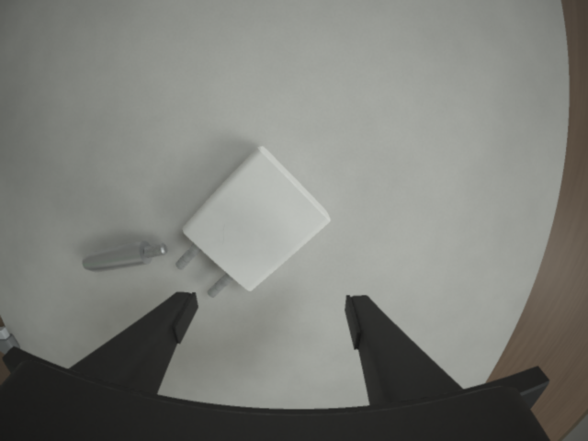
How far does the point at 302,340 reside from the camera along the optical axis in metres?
0.139

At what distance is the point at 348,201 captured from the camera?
117mm

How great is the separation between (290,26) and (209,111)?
4.8 centimetres

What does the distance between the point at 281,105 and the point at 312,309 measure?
0.307ft

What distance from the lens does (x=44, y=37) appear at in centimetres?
8.8

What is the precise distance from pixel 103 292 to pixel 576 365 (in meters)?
0.439

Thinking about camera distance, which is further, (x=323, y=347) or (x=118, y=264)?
(x=323, y=347)

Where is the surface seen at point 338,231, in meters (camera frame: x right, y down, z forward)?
(0.019, 0.005, 0.121)

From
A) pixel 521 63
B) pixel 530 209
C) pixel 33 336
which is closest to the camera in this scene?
pixel 521 63

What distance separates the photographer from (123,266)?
0.380ft

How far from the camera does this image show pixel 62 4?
8.3 centimetres

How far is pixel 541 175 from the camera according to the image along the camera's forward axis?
112 mm

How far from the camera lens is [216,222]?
10.4 centimetres

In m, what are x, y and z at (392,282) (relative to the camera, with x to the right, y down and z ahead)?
(0.048, 0.030, 0.129)

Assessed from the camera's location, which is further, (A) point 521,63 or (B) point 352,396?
(B) point 352,396

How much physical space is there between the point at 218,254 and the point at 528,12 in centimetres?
20.2

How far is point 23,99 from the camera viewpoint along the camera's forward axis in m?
0.097
